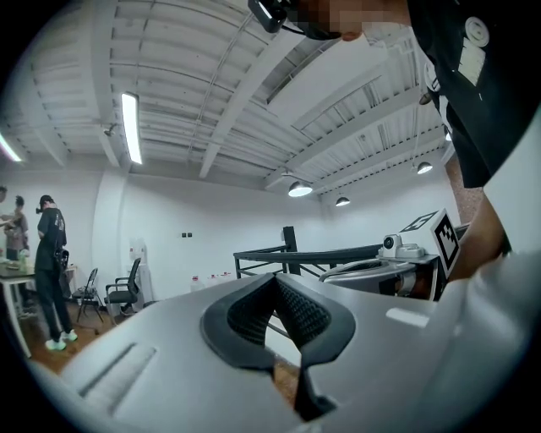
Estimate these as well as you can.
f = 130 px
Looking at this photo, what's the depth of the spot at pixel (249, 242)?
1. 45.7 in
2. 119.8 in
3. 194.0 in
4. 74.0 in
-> 2
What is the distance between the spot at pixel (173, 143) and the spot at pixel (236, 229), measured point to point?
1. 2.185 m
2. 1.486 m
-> 1
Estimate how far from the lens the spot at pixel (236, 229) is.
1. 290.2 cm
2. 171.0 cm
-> 1
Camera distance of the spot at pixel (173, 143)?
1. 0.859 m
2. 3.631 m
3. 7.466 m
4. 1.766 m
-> 4
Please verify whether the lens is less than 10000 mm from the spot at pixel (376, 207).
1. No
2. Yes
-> 2
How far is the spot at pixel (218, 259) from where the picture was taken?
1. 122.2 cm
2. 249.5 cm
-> 2
